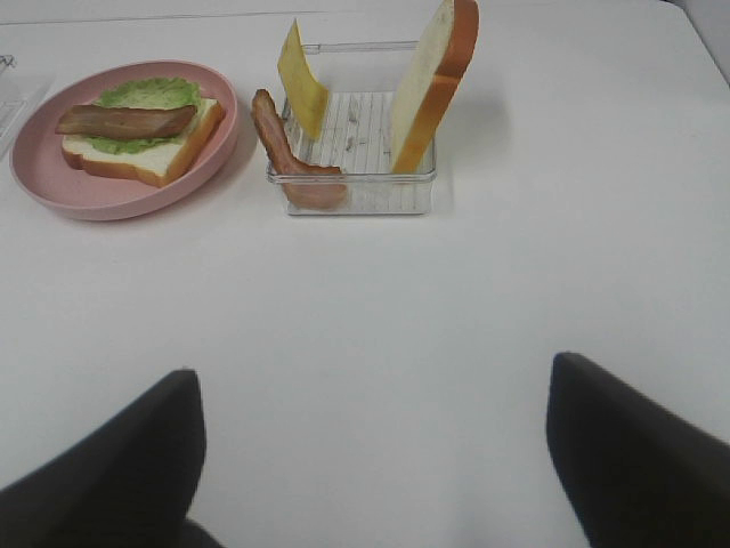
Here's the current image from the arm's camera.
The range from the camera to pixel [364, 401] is 0.37 m.
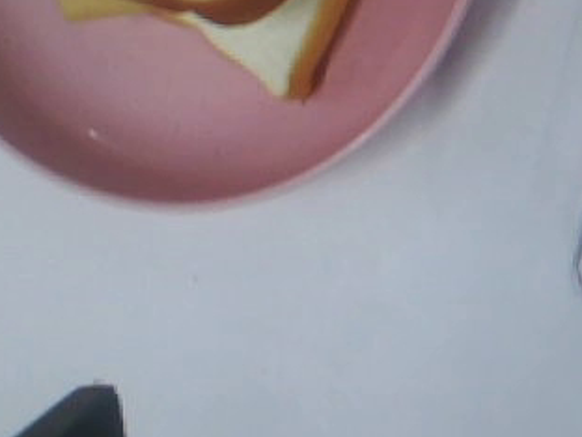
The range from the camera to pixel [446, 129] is 0.30 m.
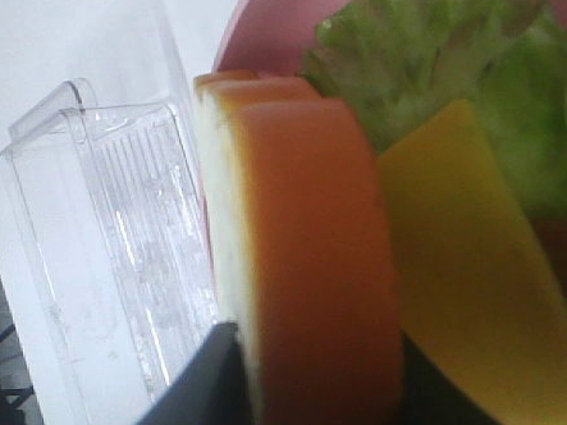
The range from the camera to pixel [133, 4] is 0.30 m.
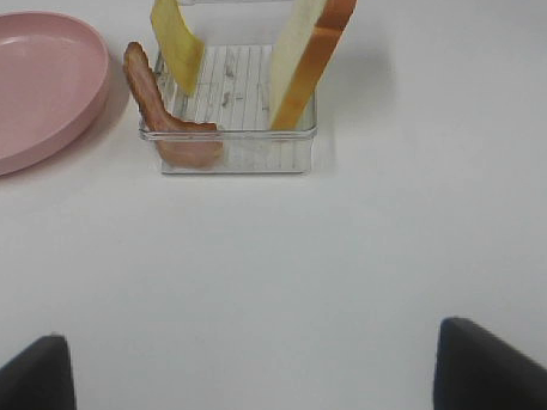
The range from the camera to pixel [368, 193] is 0.46 m.
